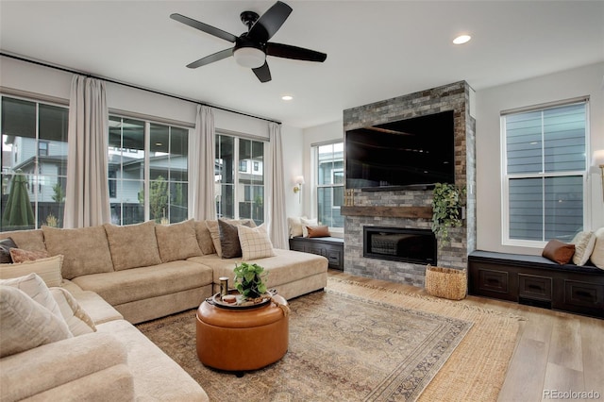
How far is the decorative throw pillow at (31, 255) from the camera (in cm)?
260.7
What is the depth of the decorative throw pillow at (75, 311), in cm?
157.7
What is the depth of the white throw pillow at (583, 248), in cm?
338.1
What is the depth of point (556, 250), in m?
3.488
